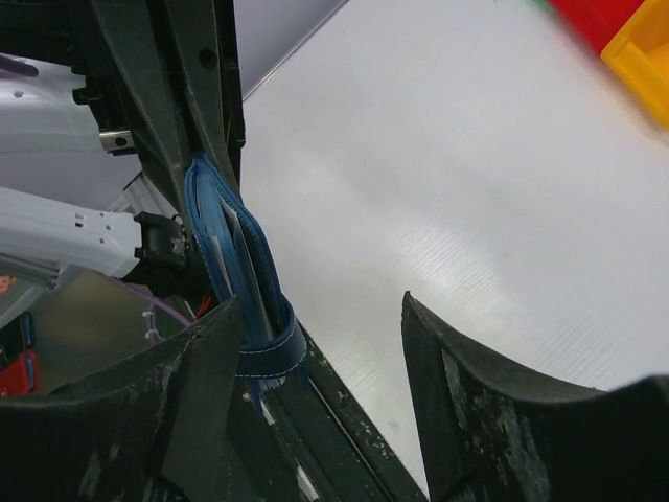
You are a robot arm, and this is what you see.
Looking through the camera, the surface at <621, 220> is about 42 centimetres away.
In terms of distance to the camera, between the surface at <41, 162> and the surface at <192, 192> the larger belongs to the surface at <41, 162>.
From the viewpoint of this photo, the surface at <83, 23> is 17 centimetres away.
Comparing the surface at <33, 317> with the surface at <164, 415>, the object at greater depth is the surface at <33, 317>.
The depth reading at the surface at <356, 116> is 60 centimetres.
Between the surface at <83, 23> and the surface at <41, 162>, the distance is 60 centimetres.
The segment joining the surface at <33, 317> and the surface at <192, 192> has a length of 78 centimetres.
